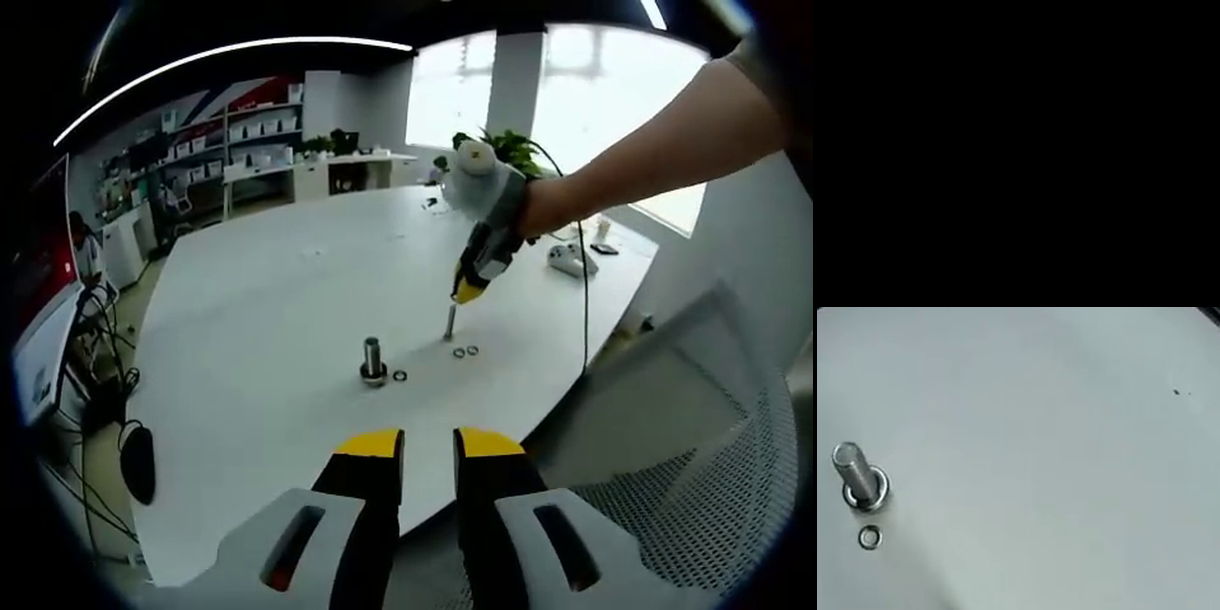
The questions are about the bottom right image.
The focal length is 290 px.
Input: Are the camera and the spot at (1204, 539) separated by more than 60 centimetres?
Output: No
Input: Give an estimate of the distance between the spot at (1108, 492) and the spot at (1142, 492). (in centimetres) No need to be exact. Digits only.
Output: 4
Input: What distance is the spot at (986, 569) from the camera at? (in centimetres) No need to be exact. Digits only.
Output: 20
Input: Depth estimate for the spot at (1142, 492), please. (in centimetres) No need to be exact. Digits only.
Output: 27
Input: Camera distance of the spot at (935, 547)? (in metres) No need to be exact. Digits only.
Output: 0.20
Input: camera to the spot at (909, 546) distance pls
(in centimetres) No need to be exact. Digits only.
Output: 19
